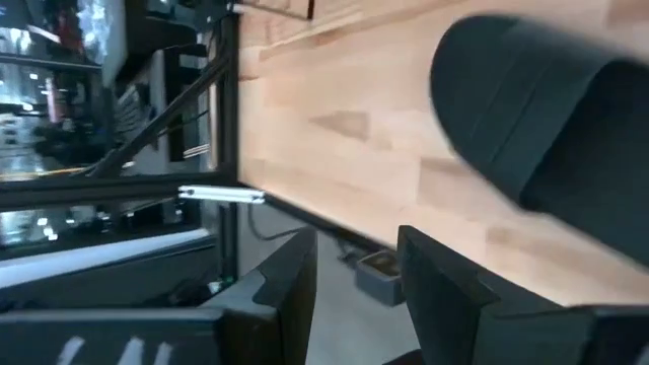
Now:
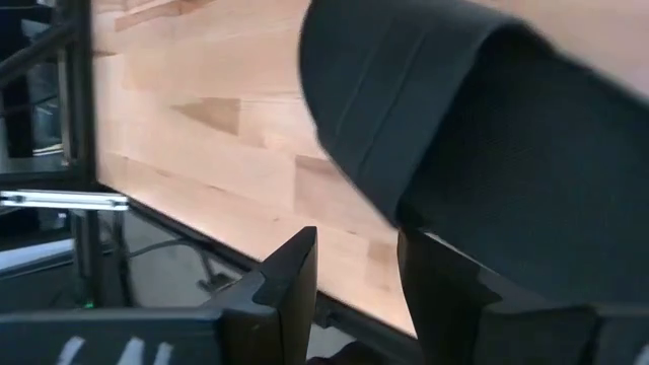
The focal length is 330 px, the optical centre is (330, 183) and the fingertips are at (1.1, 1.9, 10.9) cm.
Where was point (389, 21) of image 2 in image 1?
[516, 55]
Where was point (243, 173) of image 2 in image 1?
[371, 172]
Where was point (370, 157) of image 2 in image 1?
[498, 159]
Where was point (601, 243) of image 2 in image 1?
out of view
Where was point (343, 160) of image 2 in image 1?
[475, 159]
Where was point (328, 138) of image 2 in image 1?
[460, 147]
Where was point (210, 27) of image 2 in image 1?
[344, 56]
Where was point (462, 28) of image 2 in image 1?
[579, 62]
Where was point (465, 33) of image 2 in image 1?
[580, 68]
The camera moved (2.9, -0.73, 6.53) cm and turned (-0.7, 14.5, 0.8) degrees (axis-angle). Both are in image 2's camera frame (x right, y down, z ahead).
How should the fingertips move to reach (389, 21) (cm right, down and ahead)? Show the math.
Match in image 1: (516, 55)
Lens distortion: small
Without the rotation = (516, 55) rotated by (0.7, -14.5, -0.8) degrees = (417, 61)
Disparity in y = 61 - 21 = 40 px
Pixels from centre = 61 - 183 = -122 px
Depth = (focal length * move down - pixels from centre * move ahead) / disparity = (330 * (-0.73) - (-122) * 6.53) / 40 = (-240.9 - (-796.66)) / 40 = 555.76 / 40 = 13.9 cm
Right of the camera = (x - centre x) * depth / focal length = (389 - 330) * 13.9 / 330 = 2.5 cm
Down from the camera = (y - centre y) * depth / focal length = (21 - 183) * 13.9 / 330 = -6.8 cm
Offset = (right, down, depth) - fingertips = (2.5, -6.8, 13.9) - (1.1, 1.9, 10.9) = (1.4, -8.7, 3.0) cm
Would the fingertips close on that exact spot? no
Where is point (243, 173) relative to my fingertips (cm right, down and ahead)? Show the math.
Match in image 1: (371, 172)
Lens distortion: small
Without the rotation = (371, 172) rotated by (0.7, -14.5, -0.8) degrees = (287, 168)
Disparity in x = 287 - 243 = 44 px
Pixels from centre = 287 - 330 = -43 px
Depth = (focal length * move right - pixels from centre * move ahead) / disparity = (330 * 2.9 - (-43) * 6.53) / 44 = (957 - (-280.79)) / 44 = 1237.79 / 44 = 28.1 cm
Right of the camera = (x - centre x) * depth / focal length = (243 - 330) * 28.1 / 330 = -7.4 cm
Down from the camera = (y - centre y) * depth / focal length = (173 - 183) * 28.1 / 330 = -0.9 cm
Offset = (right, down, depth) - fingertips = (-7.4, -0.9, 28.1) - (1.1, 1.9, 10.9) = (-8.5, -2.8, 17.2) cm
Would the fingertips close on that exact spot? no
